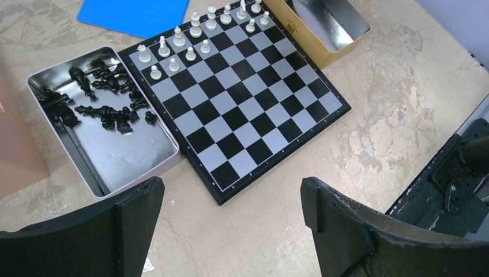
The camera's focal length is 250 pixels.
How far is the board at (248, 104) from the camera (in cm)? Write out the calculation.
Real size ≈ 24.7 cm
Opposite edges: (201, 35), (285, 157)
Size in the image = √((285 - 201)² + (157 - 35)²) = 148 px
Distance from the camera = focal length × real size / size in the image = 250 × 24.7 / 148 = 41.7 cm
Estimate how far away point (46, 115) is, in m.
0.311
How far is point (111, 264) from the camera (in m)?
0.090
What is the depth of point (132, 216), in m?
0.107
